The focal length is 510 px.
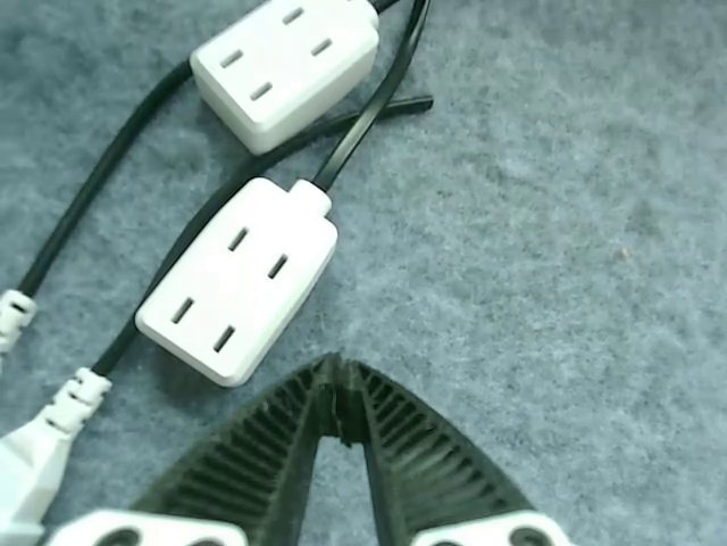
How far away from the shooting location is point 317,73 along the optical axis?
0.142 meters

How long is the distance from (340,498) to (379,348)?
4.1cm

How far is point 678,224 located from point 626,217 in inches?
0.78

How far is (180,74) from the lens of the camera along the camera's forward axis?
5.98 inches

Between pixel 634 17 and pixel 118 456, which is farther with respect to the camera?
pixel 634 17

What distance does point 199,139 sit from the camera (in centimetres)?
15.1

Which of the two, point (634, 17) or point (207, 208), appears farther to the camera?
point (634, 17)

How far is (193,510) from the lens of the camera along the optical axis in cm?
7.9

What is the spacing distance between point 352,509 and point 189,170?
0.343 ft

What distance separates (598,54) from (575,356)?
0.364ft

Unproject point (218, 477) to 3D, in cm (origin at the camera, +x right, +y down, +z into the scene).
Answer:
(-2.6, 3.4, 8.6)

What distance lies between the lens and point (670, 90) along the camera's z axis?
18.9cm

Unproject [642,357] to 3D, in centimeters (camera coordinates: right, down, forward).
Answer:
(8.3, 2.6, 16.1)

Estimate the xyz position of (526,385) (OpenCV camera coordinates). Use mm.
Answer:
(45, 33, 153)

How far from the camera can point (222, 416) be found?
13.5cm

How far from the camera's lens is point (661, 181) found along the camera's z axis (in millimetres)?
178

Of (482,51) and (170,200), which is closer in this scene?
(170,200)

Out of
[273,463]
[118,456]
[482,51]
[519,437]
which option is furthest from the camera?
[482,51]

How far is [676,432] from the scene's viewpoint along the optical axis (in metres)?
0.158

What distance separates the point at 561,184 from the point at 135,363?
0.139m

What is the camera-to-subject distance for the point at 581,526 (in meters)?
0.147

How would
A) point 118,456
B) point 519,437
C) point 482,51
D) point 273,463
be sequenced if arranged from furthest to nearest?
point 482,51
point 519,437
point 118,456
point 273,463

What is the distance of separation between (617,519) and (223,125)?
0.535 ft
